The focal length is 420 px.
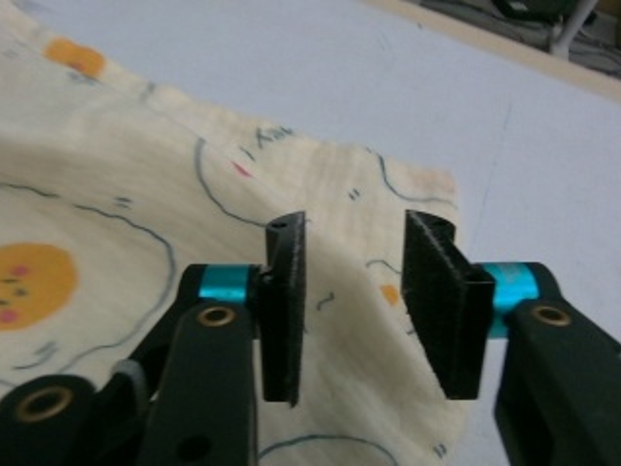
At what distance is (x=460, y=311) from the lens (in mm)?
74

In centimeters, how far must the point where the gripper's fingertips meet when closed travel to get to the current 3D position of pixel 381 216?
6.6

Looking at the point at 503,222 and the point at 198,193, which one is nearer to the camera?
the point at 198,193

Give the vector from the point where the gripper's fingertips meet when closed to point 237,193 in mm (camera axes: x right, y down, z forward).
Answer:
(-34, -22, 33)

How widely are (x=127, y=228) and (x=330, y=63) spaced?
0.148 m

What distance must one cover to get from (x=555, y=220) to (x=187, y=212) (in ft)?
0.519

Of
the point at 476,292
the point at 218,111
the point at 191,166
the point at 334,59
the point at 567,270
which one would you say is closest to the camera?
the point at 476,292

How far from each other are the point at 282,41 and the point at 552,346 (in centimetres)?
22.6

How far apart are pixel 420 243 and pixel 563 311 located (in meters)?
0.033

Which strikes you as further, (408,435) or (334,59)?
(334,59)

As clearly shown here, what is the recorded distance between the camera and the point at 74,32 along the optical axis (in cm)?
21.9

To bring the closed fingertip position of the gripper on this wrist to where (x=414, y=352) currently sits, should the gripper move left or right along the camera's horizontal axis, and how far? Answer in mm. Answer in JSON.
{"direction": "right", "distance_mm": 19}

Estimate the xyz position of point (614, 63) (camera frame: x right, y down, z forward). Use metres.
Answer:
(1.173, -0.656, 1.613)

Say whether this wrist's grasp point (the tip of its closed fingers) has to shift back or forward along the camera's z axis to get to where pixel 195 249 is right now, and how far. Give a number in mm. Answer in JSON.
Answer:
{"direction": "forward", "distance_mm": 30}

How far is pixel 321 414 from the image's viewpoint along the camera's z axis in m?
0.114

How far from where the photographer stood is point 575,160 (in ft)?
0.707

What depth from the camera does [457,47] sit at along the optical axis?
26.6cm

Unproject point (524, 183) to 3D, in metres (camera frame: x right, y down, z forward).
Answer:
(0.102, -0.024, 0.199)

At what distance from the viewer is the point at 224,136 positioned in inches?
7.20

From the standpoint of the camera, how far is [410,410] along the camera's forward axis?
104 mm

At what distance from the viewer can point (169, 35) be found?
22.9cm

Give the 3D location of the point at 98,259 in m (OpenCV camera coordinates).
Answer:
(-0.072, 0.009, 0.142)

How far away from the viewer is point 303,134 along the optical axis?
195mm

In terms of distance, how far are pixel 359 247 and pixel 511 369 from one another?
0.095 m

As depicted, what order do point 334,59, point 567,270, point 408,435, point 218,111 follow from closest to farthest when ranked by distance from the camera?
point 408,435
point 567,270
point 218,111
point 334,59

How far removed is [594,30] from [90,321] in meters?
2.248

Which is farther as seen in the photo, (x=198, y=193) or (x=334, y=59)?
(x=334, y=59)
